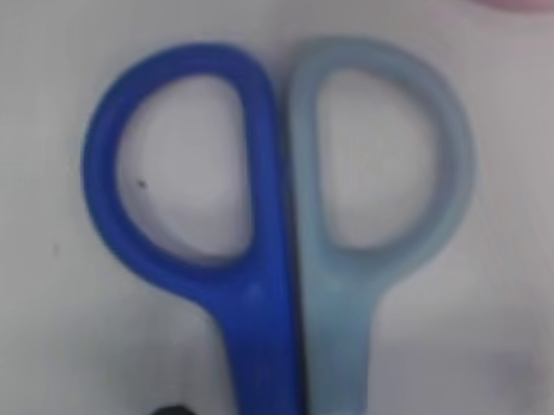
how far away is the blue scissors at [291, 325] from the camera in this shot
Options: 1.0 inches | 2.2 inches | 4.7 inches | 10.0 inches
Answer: 4.7 inches
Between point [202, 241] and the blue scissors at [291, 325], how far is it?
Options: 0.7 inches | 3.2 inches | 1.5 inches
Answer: 0.7 inches
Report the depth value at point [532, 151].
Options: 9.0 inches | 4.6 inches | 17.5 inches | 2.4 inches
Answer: 4.6 inches
